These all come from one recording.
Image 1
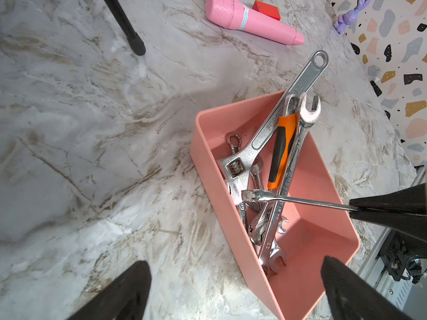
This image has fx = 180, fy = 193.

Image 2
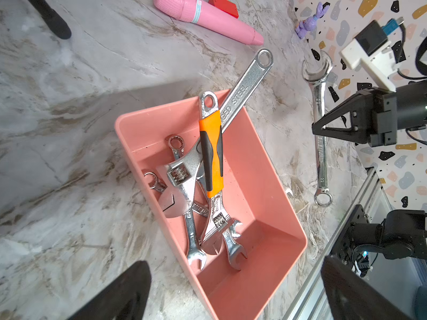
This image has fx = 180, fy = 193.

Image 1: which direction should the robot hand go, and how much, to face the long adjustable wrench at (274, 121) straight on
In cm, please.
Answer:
It needs 5 centimeters to the right and 3 centimeters up.
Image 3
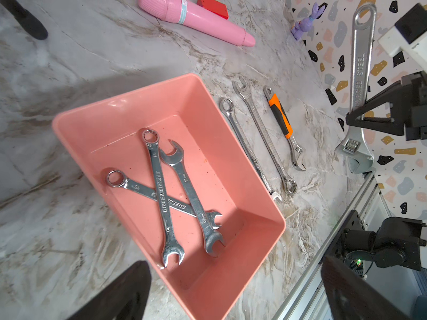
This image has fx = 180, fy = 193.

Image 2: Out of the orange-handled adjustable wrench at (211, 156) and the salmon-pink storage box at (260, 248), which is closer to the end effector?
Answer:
My pick is the orange-handled adjustable wrench.
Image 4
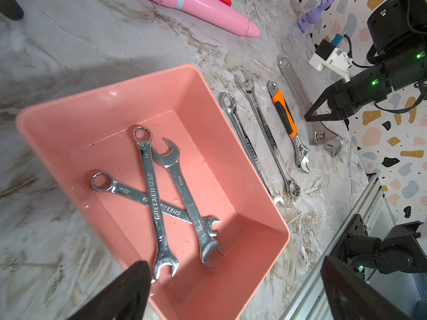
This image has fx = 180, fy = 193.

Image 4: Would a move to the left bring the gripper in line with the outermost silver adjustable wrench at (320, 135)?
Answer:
No
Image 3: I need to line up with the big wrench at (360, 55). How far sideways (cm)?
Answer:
About 17 centimeters to the right, I think.
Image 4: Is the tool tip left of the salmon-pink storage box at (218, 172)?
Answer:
No
